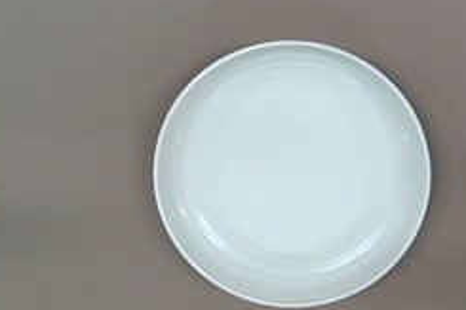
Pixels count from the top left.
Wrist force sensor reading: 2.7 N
<question>How wide must the gripper open to fit around the object located at 291,174?</question>
<answer>Around 20.0 cm</answer>
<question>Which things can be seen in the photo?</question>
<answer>A plate on a brownish-grey surface.</answer>
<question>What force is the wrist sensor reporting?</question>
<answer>2.7 N</answer>
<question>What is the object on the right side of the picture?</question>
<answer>It is a pale, round plate.</answer>
<question>How far is the object located at 291,174 from where the picture was taken?</question>
<answer>Around 54.7 cm</answer>
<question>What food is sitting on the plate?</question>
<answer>None, the plate is empty.</answer>
